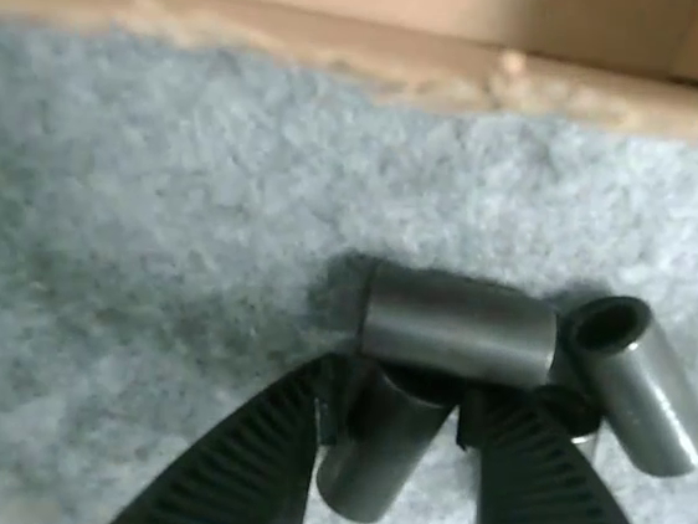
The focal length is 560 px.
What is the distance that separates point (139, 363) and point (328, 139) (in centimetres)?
5.8

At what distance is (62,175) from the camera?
98 millimetres

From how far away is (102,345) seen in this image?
0.111 metres

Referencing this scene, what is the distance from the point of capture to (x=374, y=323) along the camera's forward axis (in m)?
0.098

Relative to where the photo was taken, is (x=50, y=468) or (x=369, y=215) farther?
(x=50, y=468)

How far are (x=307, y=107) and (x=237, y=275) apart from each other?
0.108ft

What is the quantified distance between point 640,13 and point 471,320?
54mm

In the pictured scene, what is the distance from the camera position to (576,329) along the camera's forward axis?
0.330 ft

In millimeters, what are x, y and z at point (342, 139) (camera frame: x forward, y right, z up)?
(91, -1, 20)

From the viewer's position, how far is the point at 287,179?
0.095m

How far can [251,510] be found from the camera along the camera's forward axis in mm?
82

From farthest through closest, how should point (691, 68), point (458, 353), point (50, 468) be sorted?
point (50, 468)
point (458, 353)
point (691, 68)

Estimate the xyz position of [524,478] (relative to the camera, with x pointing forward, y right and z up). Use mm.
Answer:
(85, 27, -34)

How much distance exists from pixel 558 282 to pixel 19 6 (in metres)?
0.097

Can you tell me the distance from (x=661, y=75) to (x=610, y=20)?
0.039ft

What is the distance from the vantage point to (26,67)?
0.091m

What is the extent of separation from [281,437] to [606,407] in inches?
2.38

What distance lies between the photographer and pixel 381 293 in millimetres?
98

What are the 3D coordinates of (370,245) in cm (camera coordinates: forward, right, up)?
(9.9, 0.4, 0.3)

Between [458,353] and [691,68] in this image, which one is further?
[458,353]

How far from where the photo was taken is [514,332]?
97mm

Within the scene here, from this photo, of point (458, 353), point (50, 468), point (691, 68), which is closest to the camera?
point (691, 68)
